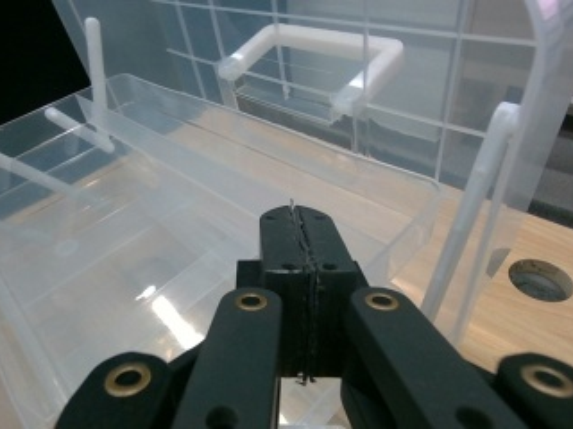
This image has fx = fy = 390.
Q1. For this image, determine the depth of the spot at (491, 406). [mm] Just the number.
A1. 50

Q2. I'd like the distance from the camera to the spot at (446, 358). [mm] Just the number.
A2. 59

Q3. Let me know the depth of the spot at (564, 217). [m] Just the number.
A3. 1.235

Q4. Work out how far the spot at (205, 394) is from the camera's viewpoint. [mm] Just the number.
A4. 50

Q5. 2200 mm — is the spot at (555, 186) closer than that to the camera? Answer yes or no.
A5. Yes.

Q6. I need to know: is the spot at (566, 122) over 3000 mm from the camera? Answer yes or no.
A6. No.

